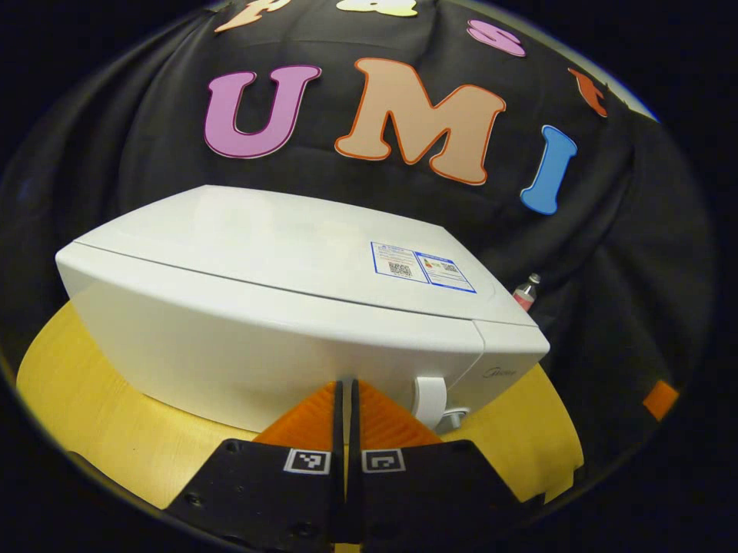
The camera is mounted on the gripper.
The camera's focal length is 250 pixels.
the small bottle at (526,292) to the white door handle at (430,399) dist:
493 millimeters
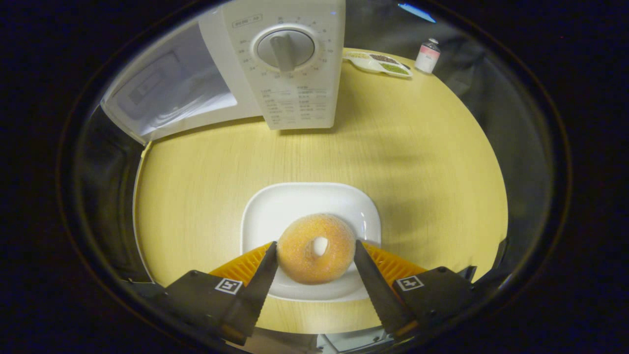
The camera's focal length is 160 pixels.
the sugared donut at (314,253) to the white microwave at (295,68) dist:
184 millimeters
